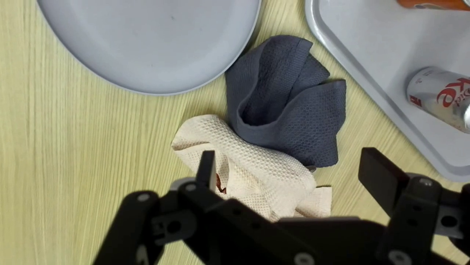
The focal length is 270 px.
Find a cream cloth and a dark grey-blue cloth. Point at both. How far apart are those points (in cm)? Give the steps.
Cream cloth: pixel (266, 179), depth ≈ 35.2 cm
Dark grey-blue cloth: pixel (288, 107), depth ≈ 32.3 cm
Difference in the image plane ≈ 9.5 cm
Depth difference = 35.2 - 32.3 = 2.9 cm
Straight-line distance = √(difference in the image plane² + depth difference²) = √(9.5² + 2.9²) = 9.9 cm
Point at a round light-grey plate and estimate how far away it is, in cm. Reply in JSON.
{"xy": [159, 45], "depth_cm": 34.6}
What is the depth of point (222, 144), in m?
0.35
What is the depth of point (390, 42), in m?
0.35
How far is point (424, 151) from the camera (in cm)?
40.3
